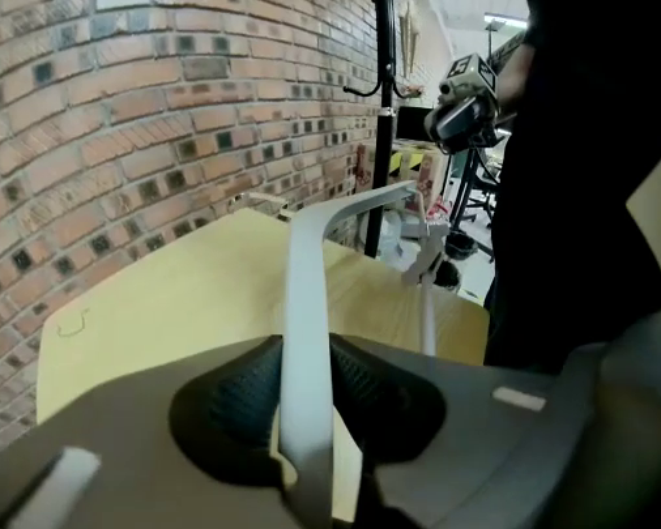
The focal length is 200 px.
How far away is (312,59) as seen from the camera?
0.458 metres

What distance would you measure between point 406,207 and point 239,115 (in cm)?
84.5

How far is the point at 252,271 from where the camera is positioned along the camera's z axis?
332 mm

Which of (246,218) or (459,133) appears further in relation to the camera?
(246,218)

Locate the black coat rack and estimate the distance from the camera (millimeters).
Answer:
(384, 63), 361 millimeters

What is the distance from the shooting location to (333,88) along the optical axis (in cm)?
59.8

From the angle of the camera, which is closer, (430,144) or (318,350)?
(318,350)

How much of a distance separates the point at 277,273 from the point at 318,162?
1.904 ft

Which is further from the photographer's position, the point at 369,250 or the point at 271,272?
the point at 369,250

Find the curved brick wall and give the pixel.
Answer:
(145, 75)

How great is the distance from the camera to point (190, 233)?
1.376ft

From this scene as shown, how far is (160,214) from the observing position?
1.115 feet

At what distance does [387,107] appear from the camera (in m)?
0.448

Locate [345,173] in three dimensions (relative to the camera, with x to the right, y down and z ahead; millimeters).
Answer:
(84, -455, 925)

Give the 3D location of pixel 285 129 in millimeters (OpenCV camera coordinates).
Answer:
(-133, -424, 523)

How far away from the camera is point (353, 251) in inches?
14.94

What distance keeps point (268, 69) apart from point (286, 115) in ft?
0.494

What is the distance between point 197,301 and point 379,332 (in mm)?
274

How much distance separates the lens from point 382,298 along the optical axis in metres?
0.294
